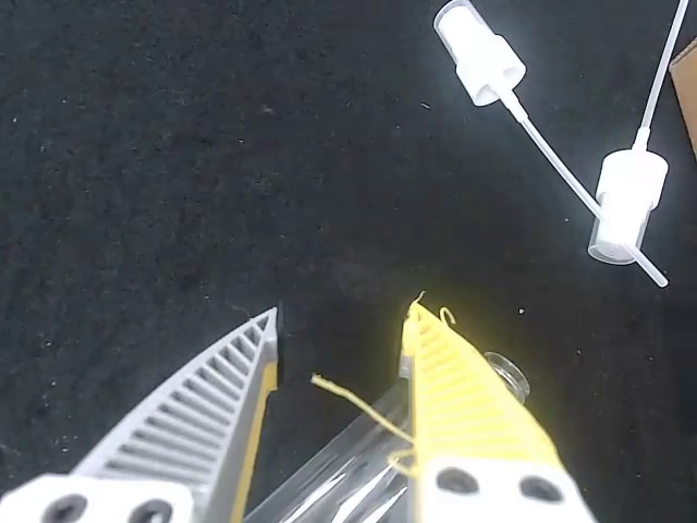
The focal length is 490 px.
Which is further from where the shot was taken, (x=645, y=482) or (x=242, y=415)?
(x=645, y=482)

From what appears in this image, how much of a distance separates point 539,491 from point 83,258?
161 mm

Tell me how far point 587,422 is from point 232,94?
0.19 m

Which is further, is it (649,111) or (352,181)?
(649,111)

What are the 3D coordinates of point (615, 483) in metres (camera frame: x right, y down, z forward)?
(0.100, 0.082, 0.177)

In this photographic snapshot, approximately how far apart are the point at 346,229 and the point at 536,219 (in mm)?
79

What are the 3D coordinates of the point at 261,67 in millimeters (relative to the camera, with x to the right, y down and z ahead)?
(-31, -79, 209)

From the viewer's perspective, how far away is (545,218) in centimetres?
20.4

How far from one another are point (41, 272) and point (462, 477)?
15.8 cm

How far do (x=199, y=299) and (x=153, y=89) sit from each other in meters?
0.09

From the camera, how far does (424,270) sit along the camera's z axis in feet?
0.63

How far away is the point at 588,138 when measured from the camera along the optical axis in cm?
21.9

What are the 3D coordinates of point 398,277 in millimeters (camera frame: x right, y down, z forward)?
(24, 9, 189)

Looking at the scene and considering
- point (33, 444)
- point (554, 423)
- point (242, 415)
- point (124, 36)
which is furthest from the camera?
point (124, 36)

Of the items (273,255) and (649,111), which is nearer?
(273,255)

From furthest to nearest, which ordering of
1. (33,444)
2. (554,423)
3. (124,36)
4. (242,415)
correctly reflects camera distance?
1. (124,36)
2. (554,423)
3. (33,444)
4. (242,415)

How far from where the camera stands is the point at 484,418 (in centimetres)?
9.2

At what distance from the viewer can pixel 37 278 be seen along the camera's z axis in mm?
173

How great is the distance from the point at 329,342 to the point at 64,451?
0.301 ft

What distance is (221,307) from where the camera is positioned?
17.7 cm

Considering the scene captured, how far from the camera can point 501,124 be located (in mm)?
215

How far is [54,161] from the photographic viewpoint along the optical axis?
0.19 m

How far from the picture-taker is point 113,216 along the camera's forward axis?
182 millimetres
